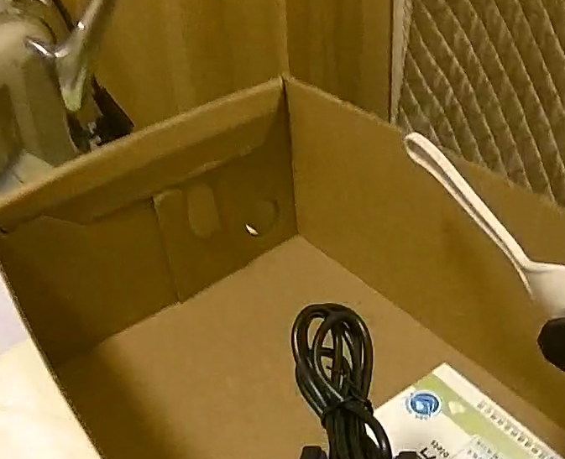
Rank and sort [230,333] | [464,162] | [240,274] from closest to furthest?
[464,162], [230,333], [240,274]

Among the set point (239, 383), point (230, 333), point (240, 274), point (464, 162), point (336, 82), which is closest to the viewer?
point (464, 162)

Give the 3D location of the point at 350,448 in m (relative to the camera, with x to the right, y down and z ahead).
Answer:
(0.016, 0.052, 0.143)

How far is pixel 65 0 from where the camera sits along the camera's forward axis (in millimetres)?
596

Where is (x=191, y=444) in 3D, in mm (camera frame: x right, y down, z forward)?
(-52, 116, 328)

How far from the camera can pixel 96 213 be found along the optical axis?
0.35 m

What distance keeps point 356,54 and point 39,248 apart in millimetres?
662

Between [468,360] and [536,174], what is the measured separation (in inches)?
16.80

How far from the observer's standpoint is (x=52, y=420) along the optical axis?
352 mm

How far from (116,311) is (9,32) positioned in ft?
0.82

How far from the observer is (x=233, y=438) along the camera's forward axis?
330 mm

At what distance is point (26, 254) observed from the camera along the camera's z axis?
33.6cm

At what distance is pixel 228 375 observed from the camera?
1.207 ft

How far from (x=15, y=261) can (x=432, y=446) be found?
0.25 meters

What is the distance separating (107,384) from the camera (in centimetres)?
36.8

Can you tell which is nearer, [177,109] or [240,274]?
[240,274]

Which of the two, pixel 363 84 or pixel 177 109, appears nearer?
pixel 177 109

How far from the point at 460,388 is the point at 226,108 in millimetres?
212

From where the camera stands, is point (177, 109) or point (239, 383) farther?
point (177, 109)

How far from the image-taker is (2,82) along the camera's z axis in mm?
463

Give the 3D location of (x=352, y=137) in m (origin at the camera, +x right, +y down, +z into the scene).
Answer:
(0.040, -0.055, 0.365)

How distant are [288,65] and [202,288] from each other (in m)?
0.48

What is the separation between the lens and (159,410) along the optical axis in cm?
34.9
